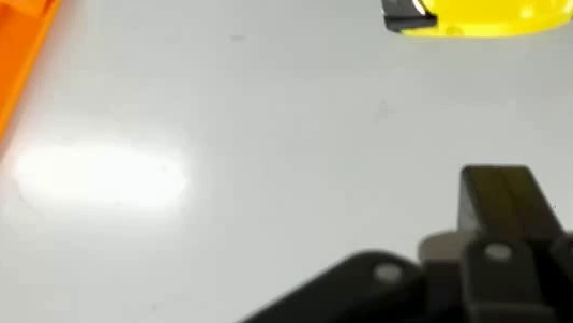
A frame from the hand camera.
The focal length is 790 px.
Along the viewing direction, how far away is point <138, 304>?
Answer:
Estimated at 399 millimetres.
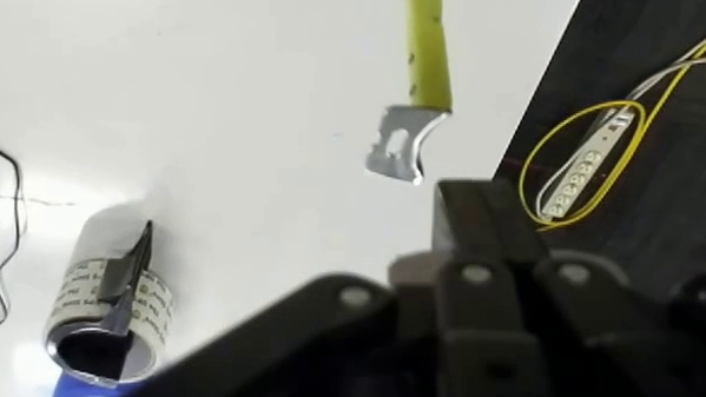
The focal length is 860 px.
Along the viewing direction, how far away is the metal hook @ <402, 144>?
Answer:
Estimated at 183 millimetres.
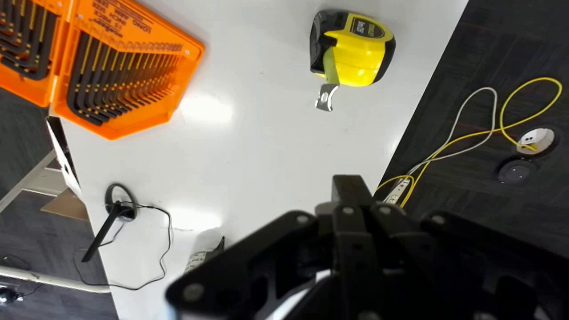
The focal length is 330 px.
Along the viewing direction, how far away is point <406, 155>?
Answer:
Estimated at 1733 millimetres.
